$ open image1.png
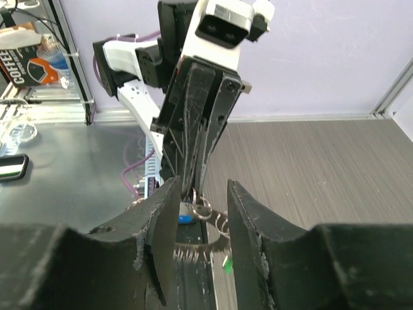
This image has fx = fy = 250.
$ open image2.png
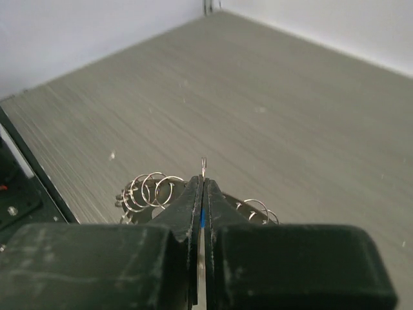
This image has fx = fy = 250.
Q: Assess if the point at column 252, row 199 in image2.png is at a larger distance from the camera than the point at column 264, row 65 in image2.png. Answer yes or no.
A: No
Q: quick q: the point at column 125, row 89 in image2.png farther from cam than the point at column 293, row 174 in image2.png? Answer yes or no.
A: Yes
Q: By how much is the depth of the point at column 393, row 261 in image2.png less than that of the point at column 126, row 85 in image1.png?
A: 20.8 inches
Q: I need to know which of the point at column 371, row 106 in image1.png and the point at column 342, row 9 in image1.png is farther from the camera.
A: The point at column 371, row 106 in image1.png
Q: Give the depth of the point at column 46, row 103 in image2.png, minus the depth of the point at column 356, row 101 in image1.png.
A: -14.3 inches
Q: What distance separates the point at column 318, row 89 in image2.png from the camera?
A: About 21.1 inches
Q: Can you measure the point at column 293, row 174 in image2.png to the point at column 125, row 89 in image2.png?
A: About 15.5 inches
